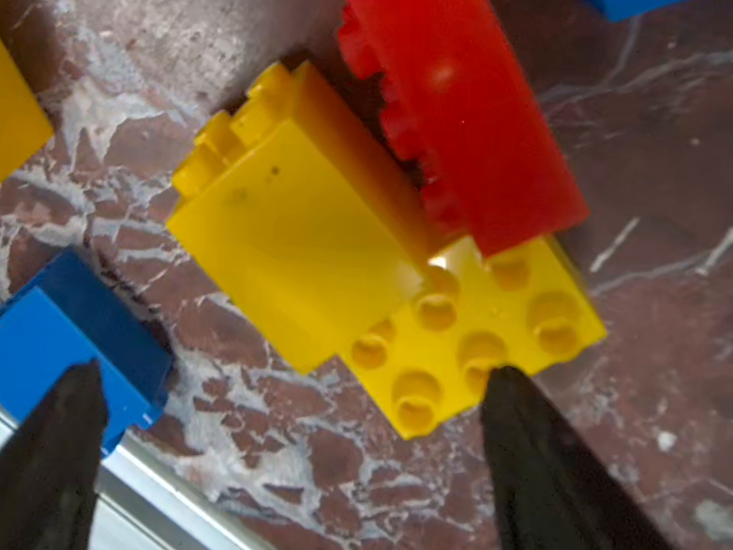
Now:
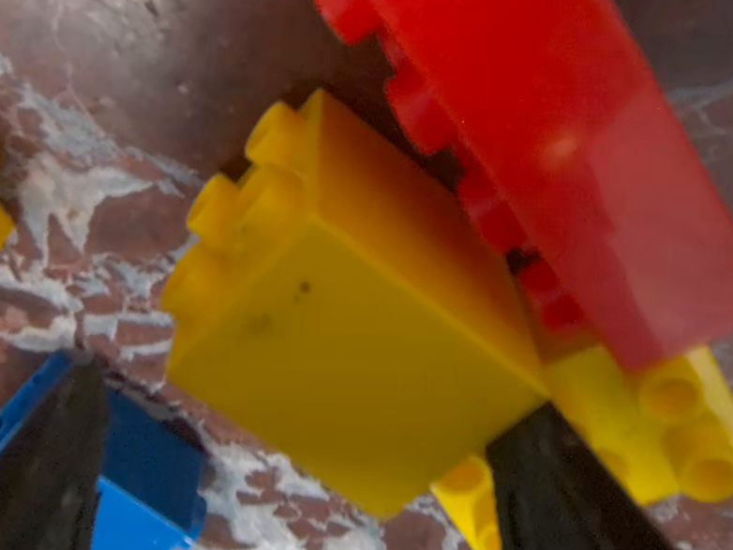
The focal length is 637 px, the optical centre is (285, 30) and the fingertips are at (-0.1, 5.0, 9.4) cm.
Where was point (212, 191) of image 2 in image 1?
[212, 120]
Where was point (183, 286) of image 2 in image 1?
[186, 177]
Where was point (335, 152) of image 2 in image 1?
[308, 92]
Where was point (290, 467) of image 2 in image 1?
[240, 378]
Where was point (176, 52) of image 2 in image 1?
[196, 11]
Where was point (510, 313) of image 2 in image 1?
[415, 216]
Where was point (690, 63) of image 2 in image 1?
[568, 65]
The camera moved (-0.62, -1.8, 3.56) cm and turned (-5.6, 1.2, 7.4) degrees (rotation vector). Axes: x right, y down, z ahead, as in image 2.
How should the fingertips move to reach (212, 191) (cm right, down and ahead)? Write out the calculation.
In image 1: (212, 120)
Lens distortion: small
Corrected for the turn = (212, 120) rotated by (5.6, -1.2, -7.4) degrees = (207, 67)
Shift in y = 67 - 191 = -124 px
Pixels from centre = 67 - 30 = 37 px
Depth = (focal length * move down - pixels from centre * move ahead) / shift = (637 * (-1.8) - 37 * 3.56) / (-124) = (-1146.6 - 131.72) / (-124) = -1278.32 / (-124) = 10.3 cm
Right of the camera: about -1.2 cm
Down from the camera: about 2.4 cm
Offset = (right, down, depth) - fingertips = (-1.2, 2.4, 10.3) - (-0.1, 5.0, 9.4) = (-1.1, -2.6, 0.9) cm
Between the fingers? no
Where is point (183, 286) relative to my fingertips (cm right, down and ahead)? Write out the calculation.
In image 1: (186, 177)
Lens distortion: small
Corrected for the turn = (186, 177) rotated by (5.6, -1.2, -7.4) degrees = (190, 125)
Shift in y = 125 - 286 = -161 px
Pixels from centre = 125 - 30 = 95 px
Depth = (focal length * move down - pixels from centre * move ahead) / shift = (637 * (-1.8) - 95 * 3.56) / (-161) = (-1146.6 - 338.2) / (-161) = -1484.8 / (-161) = 9.2 cm
Right of the camera: about -1.5 cm
Down from the camera: about 3.5 cm
Offset = (right, down, depth) - fingertips = (-1.5, 3.5, 9.2) - (-0.1, 5.0, 9.4) = (-1.4, -1.5, -0.2) cm
Between the fingers? maybe
